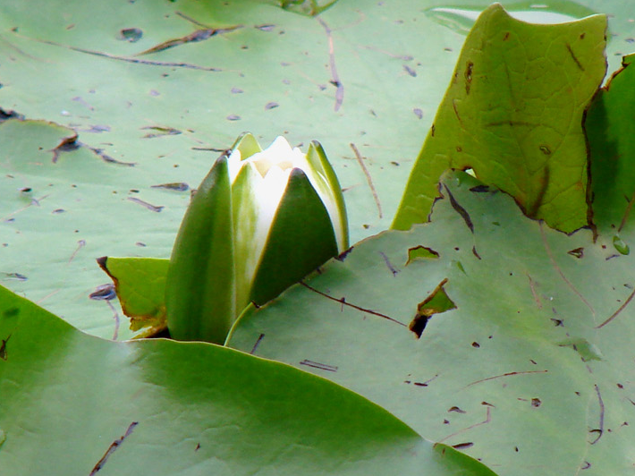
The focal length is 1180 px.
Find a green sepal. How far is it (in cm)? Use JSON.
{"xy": [205, 263], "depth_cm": 31.6}
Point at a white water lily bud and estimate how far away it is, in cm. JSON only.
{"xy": [250, 235], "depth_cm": 31.5}
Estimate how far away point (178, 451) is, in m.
0.277
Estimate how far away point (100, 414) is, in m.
0.280
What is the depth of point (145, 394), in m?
0.281
